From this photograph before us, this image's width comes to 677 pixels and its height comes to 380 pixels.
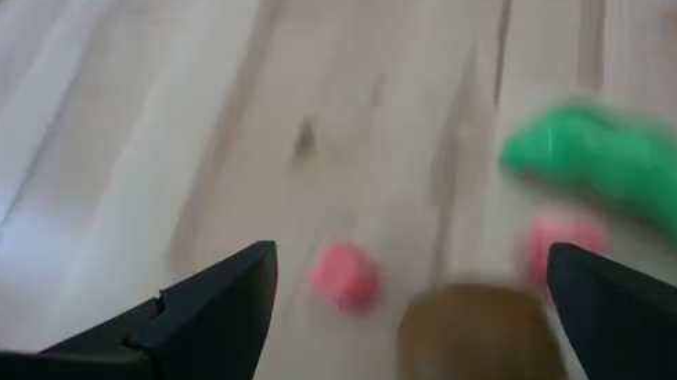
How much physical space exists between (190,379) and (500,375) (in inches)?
4.03

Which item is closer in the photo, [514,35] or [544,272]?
[544,272]

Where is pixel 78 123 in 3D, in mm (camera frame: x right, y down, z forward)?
(-162, -42, 291)

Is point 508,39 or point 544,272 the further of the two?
point 508,39

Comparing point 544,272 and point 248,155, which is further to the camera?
point 248,155

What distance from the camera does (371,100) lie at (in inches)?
10.06

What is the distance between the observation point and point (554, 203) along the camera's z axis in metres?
0.20

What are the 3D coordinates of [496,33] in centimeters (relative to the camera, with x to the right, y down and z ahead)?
(9.4, -9.3, 25.9)

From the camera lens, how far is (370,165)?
0.24 m

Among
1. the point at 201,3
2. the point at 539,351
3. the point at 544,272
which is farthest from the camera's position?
the point at 201,3

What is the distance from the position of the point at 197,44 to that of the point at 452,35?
0.17 meters

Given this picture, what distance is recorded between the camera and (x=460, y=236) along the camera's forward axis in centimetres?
21.3

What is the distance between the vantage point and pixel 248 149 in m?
0.26

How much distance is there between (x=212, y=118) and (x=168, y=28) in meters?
0.09

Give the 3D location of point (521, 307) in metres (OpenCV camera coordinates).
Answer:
(0.064, 0.041, 0.153)

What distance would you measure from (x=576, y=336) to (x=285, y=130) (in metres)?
0.20

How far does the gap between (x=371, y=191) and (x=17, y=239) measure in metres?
0.20

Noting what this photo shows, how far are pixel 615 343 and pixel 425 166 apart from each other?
15.9 cm

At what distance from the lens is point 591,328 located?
0.279 feet

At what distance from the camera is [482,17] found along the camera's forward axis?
0.27m

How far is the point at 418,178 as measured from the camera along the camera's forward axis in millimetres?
229

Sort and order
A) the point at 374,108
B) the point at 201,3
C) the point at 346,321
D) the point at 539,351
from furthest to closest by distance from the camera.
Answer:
the point at 201,3 → the point at 374,108 → the point at 346,321 → the point at 539,351

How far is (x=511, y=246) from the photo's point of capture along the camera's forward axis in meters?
0.21
